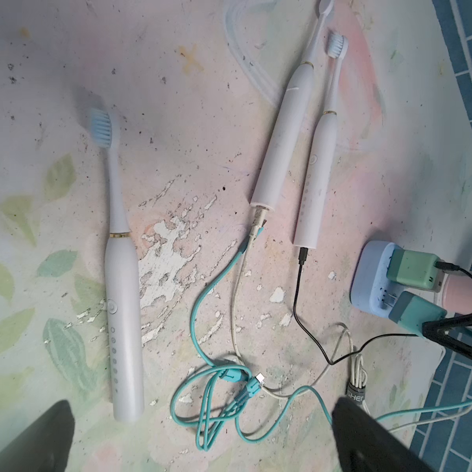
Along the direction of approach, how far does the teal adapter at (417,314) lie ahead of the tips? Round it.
0.19 m
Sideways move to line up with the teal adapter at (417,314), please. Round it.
0.26 m to the right
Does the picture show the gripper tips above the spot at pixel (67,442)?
yes
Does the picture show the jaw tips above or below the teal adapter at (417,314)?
below
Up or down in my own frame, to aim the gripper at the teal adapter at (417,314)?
down
